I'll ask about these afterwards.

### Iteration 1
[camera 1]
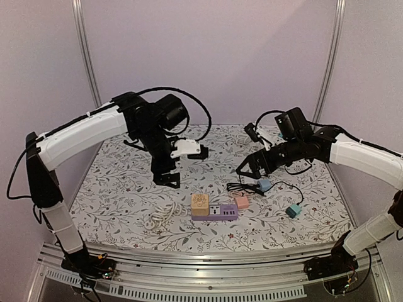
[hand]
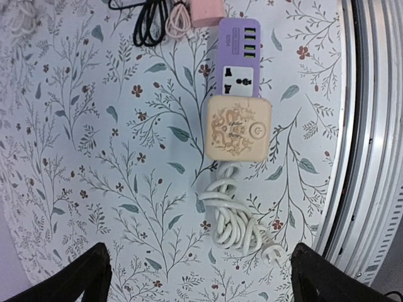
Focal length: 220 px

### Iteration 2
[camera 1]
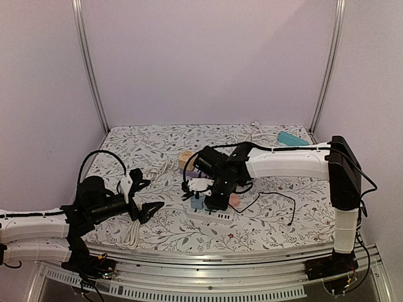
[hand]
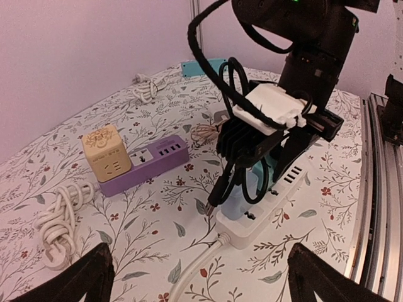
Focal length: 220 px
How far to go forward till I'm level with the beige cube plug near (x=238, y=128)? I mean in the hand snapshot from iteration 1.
10.6 centimeters forward.

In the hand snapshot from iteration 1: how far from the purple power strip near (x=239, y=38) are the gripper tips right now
Approximately 22.3 centimeters.

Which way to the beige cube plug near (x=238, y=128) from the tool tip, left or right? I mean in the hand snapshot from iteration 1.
right

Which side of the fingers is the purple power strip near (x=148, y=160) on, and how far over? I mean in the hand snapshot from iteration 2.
Looks like 8.2 centimeters left.

